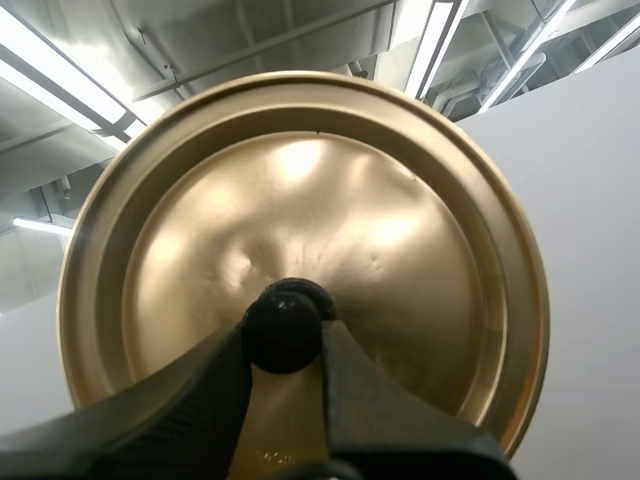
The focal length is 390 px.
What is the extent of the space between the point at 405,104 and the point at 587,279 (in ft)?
1.381

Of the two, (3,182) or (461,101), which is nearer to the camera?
(3,182)

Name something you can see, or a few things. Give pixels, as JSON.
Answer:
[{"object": "gold lid", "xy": [400, 230]}]

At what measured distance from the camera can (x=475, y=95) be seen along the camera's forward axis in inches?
165.56

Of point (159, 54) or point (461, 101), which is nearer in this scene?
point (159, 54)

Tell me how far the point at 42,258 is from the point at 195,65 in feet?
7.726

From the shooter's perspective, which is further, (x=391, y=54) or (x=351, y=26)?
(x=391, y=54)

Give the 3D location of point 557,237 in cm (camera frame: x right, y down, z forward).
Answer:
(27.4, -0.2, 45.9)

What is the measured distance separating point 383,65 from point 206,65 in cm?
141.5

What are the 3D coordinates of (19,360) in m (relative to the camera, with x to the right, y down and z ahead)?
(-0.365, 0.144, 0.457)

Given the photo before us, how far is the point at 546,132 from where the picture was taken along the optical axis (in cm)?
46.9

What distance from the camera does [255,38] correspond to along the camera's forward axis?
2.033 metres

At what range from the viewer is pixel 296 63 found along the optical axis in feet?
7.574

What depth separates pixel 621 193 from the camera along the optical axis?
0.461 m

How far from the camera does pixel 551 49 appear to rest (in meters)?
4.354

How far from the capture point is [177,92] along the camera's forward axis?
7.112 feet

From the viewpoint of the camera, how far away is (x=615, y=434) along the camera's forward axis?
1.429ft

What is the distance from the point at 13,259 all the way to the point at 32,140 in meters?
1.696
